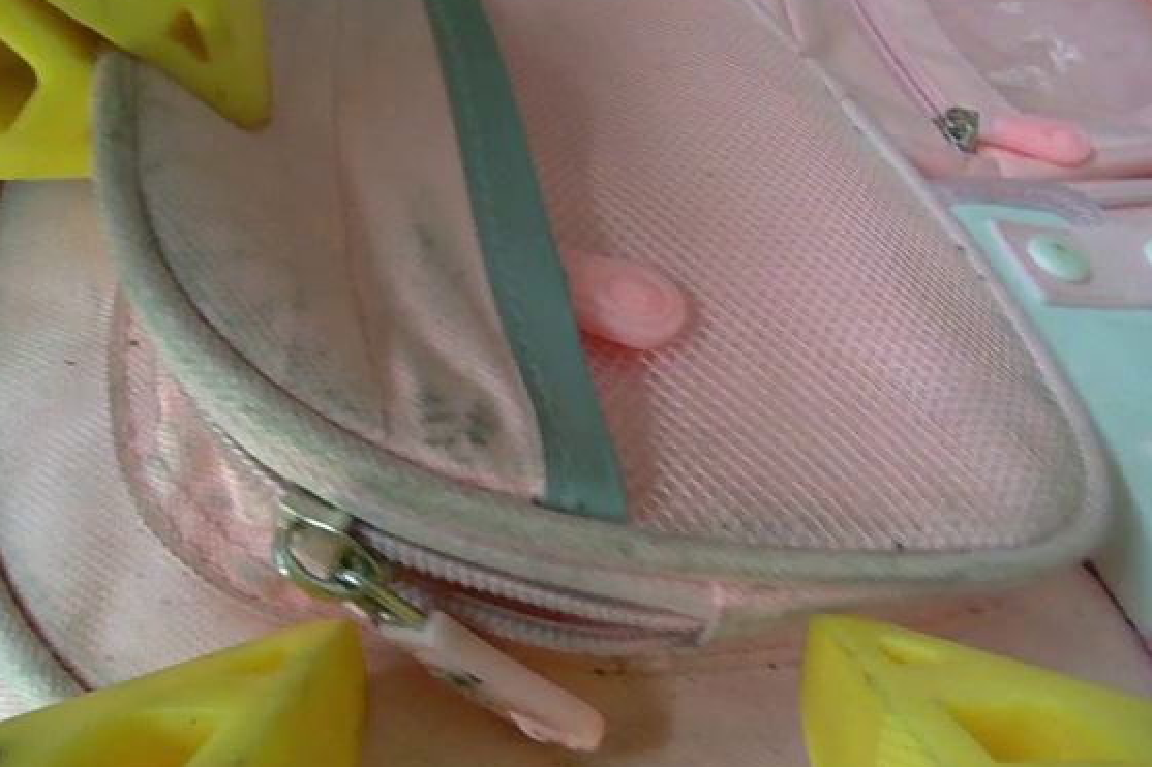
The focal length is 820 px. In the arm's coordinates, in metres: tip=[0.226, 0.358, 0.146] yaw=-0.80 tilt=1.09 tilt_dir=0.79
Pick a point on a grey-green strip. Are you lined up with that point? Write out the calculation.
Grey-green strip: at (586, 484)
Where the gripper would land if it went straight down: (577, 659)
Offset right in the picture ≈ 0.003 m
Offset up in the picture ≈ 0.013 m
Picture right, in the arm's axes = (cos(yaw), sin(yaw)) = (cos(-0.80), sin(-0.80)) = (0.697, -0.717)
Picture up, in the arm's axes = (-sin(yaw), cos(yaw)) = (0.717, 0.697)
Move = offset right * picture right + offset up * picture up = 0.003 * (0.697, -0.717) + 0.013 * (0.717, 0.697) = (0.011, 0.007) m
New position = tip + move = (0.226, 0.358) + (0.011, 0.007) = (0.237, 0.365) m
Distance to move = sqrt(0.011^2 + 0.007^2) = 0.013 m
Lined up (within 0.02 m)? 0.013 < 0.02, so yes
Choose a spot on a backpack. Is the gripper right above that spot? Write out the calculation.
Backpack: at (319, 364)
Where the gripper would land if it went straight down: (577, 659)
Offset right in the picture ≈ -0.024 m
Offset up in the picture ≈ 0.022 m
Picture right, in the arm's axes = (cos(yaw), sin(yaw)) = (cos(-0.80), sin(-0.80)) = (0.697, -0.717)
Picture up, in the arm's axes = (-sin(yaw), cos(yaw)) = (0.717, 0.697)
Move = offset right * picture right + offset up * picture up = -0.024 * (0.697, -0.717) + 0.022 * (0.717, 0.697) = (-0.001, 0.033) m
New position = tip + move = (0.226, 0.358) + (-0.001, 0.033) = (0.225, 0.391) m
Distance to move = sqrt((-0.001)^2 + 0.033^2) = 0.033 m
Lined up (within 0.02 m)? 0.033 >= 0.02, so no
